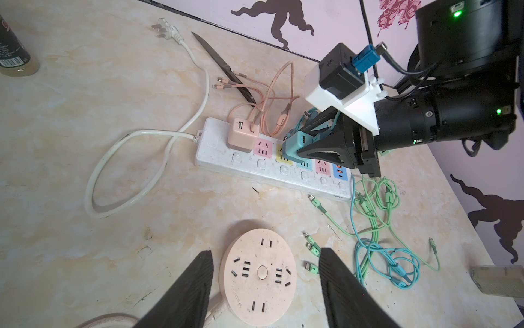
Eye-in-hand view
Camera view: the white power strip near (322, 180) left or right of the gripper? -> right
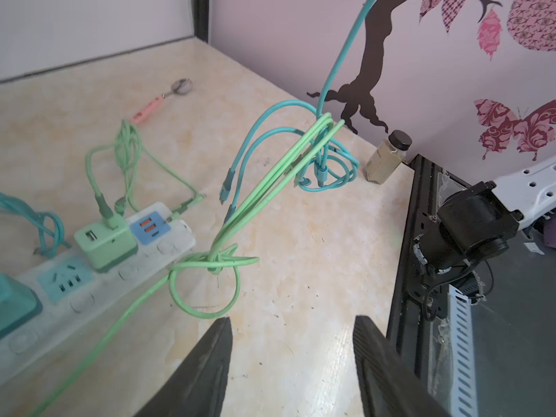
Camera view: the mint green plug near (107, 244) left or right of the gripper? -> left
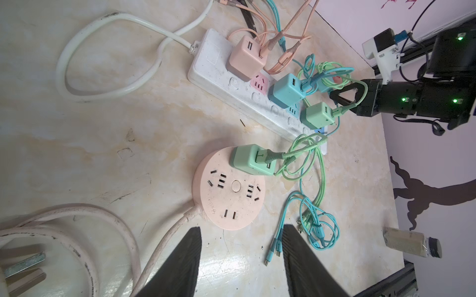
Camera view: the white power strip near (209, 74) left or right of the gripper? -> left
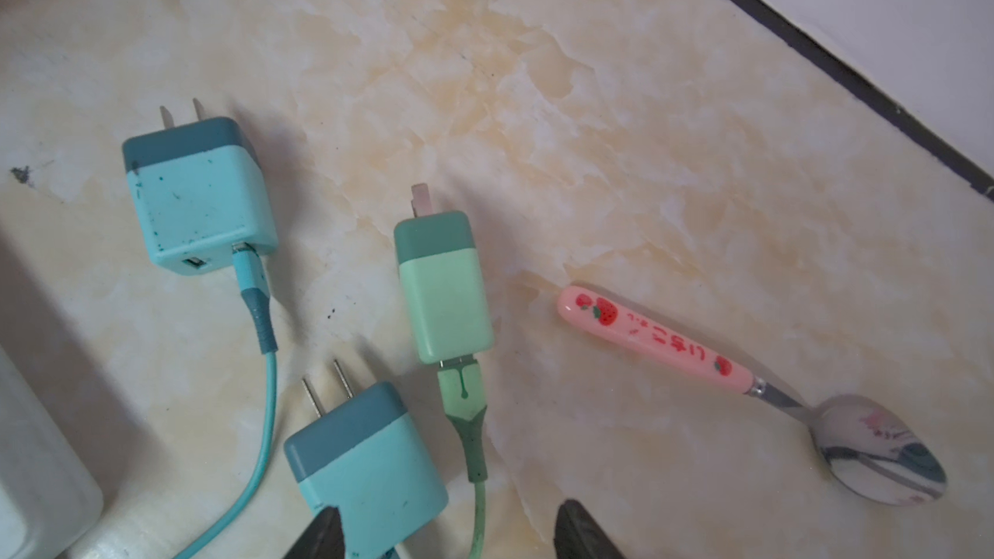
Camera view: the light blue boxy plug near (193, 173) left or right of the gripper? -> left
